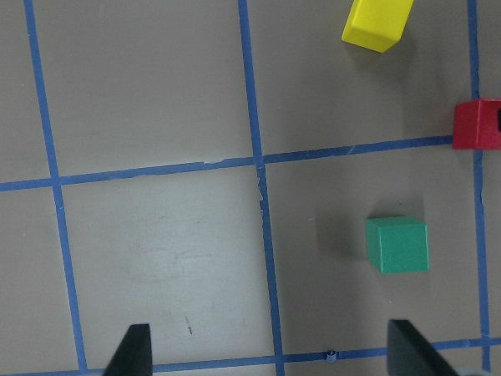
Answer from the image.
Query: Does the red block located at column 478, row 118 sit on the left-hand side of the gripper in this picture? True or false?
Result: False
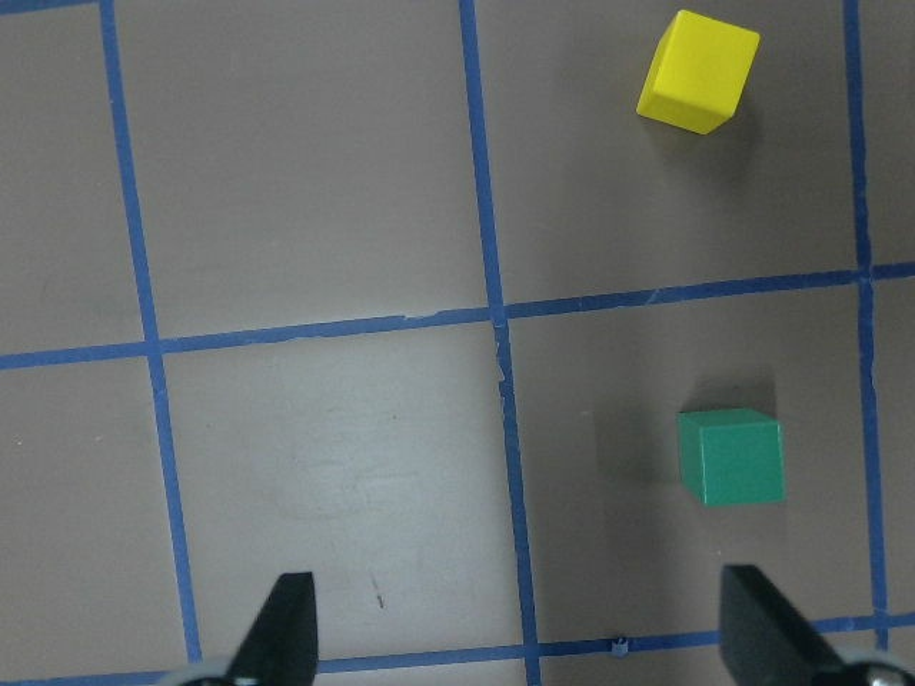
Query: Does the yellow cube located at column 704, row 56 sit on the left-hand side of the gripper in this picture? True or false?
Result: False
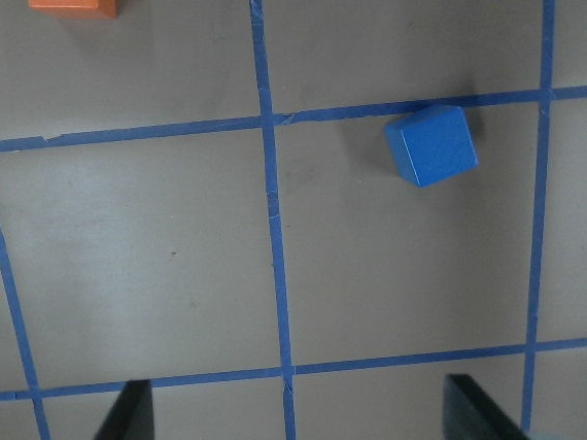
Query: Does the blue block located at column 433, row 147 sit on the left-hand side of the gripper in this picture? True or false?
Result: False
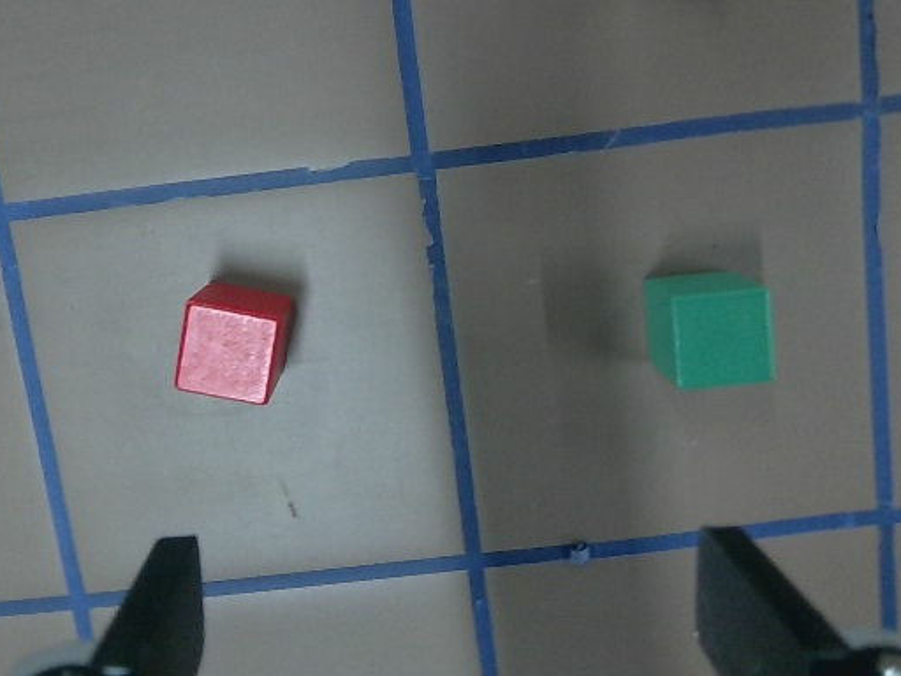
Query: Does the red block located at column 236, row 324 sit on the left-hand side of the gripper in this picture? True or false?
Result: True
